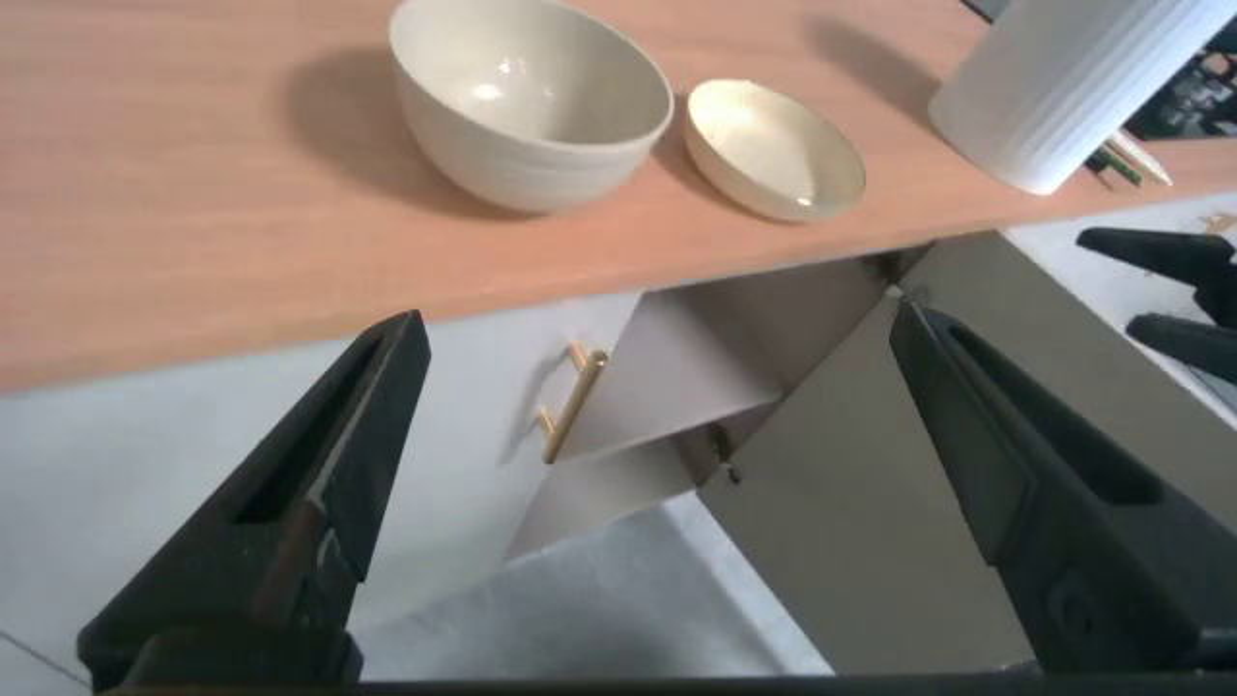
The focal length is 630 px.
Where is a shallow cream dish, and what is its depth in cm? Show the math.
Location: (776, 144)
Endpoints: (685, 108), (855, 200)
Span in pixels = sqrt((855 - 685)**2 + (200 - 108)**2) = 193 px
Physical span ~ 13.9 cm
Distance = focal length * physical span / span in pixels = 630 * 13.9 / 193 = 45.4 cm
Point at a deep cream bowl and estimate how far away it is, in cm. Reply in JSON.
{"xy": [532, 97], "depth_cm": 37.6}
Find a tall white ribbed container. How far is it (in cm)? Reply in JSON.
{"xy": [1054, 87], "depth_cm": 51.1}
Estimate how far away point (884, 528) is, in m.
0.792
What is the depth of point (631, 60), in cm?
36.0
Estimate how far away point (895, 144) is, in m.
0.555
